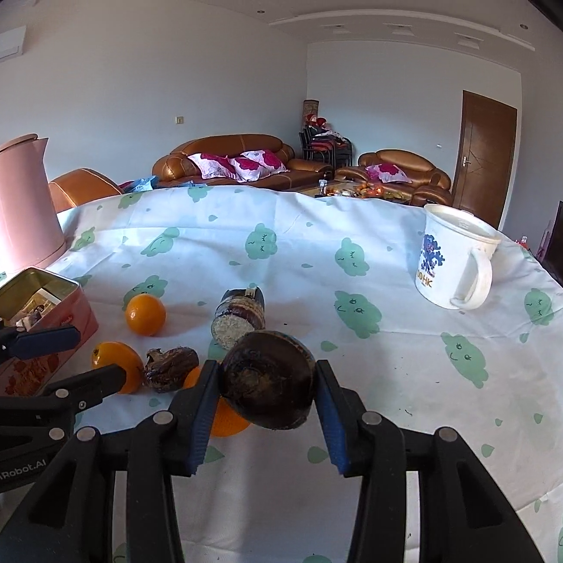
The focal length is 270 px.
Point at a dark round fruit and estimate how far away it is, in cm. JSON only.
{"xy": [268, 386], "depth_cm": 10.2}
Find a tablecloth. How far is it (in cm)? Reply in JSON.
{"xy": [392, 368], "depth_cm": 18.4}
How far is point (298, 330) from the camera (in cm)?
22.0
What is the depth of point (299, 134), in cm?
358.4
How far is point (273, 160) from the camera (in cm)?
280.6
